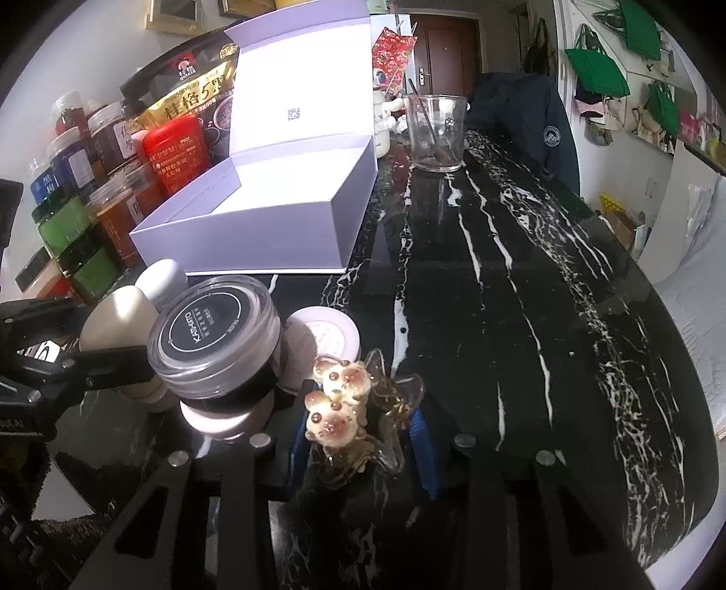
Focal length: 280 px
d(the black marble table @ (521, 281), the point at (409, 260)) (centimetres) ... 8.7
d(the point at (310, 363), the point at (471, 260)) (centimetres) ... 14.4
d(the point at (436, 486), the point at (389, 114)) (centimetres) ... 42.7
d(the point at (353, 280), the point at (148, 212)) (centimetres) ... 34.3
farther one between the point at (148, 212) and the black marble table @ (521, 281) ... point at (148, 212)
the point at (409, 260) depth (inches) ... 8.2
